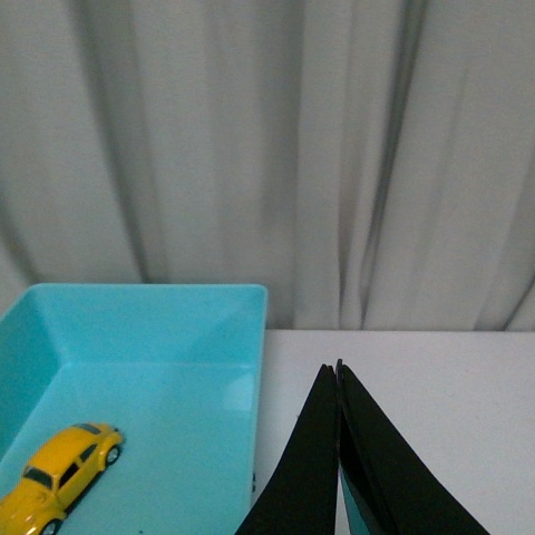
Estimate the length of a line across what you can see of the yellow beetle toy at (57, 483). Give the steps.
True size ≈ 5.0 cm
Edges: (29, 460), (78, 501)
Size in pixels = √((78 − 29)² + (501 − 460)²) = 64 px
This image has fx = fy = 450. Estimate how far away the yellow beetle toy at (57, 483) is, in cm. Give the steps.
Depth = focal length × true size / size in pixels = 450 × 5.0 / 64 = 35.2 cm
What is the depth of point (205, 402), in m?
0.45
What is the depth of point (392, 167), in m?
0.42
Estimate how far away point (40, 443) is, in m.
0.41
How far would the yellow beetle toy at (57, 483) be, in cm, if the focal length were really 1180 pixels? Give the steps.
Depth = focal length × true size / size in pixels = 1180 × 5.0 / 64 = 92.2 cm
